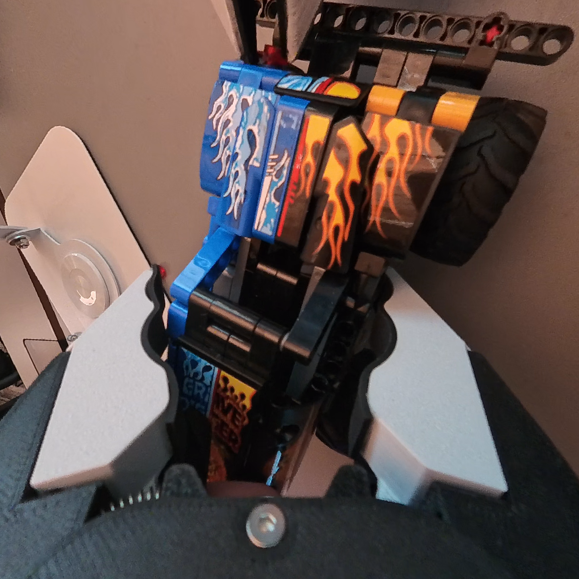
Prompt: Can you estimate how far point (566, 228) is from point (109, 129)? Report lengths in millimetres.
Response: 270

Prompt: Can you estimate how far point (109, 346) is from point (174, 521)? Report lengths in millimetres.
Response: 53

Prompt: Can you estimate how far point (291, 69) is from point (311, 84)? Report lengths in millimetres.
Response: 24

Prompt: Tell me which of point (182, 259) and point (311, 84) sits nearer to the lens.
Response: point (311, 84)

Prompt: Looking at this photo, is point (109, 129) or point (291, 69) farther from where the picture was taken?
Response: point (109, 129)

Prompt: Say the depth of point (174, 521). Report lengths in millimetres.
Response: 47

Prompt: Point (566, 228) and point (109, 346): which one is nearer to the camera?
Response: point (109, 346)

